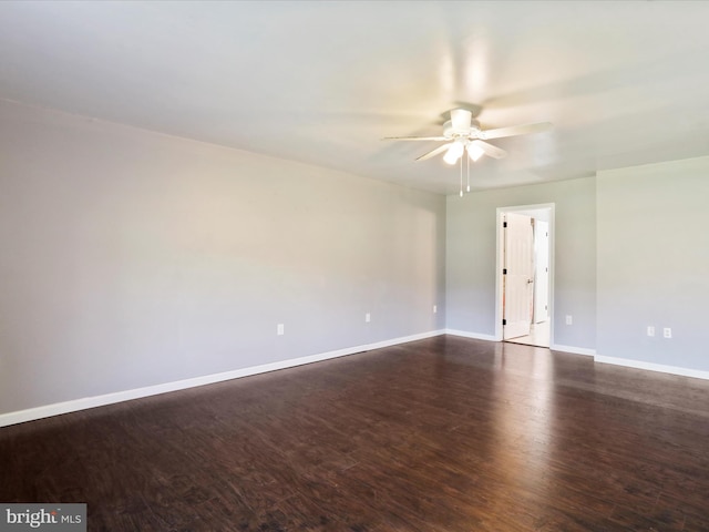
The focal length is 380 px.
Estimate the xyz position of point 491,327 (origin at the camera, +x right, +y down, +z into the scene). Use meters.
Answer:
(2.23, 1.00, 6.21)

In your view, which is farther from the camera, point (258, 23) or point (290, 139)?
point (290, 139)

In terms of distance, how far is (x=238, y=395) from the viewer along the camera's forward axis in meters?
3.57

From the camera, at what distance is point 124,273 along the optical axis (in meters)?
3.37

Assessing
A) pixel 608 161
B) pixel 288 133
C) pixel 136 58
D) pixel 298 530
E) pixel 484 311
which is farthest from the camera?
pixel 484 311

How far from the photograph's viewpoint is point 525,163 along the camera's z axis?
446 centimetres

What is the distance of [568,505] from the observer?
1.95 metres

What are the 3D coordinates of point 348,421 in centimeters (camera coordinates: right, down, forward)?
(-5, 123, 300)

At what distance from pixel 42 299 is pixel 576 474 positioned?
12.9 ft

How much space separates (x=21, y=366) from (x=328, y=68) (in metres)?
3.14

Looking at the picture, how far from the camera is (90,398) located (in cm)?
320

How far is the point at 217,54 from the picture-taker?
7.09ft

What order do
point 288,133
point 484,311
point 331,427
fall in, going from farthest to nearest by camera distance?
point 484,311
point 288,133
point 331,427

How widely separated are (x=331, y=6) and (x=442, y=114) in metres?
1.44

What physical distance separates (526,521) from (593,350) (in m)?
4.08

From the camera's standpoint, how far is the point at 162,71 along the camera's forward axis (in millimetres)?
2361

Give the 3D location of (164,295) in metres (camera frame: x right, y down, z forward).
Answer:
(-1.79, 0.28, 3.59)

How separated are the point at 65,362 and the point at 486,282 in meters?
5.55

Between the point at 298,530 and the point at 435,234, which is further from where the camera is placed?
the point at 435,234

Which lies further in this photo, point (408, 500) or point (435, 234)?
point (435, 234)

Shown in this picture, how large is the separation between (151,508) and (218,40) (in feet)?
8.00

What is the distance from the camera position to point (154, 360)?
139 inches

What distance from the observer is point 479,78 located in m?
2.37
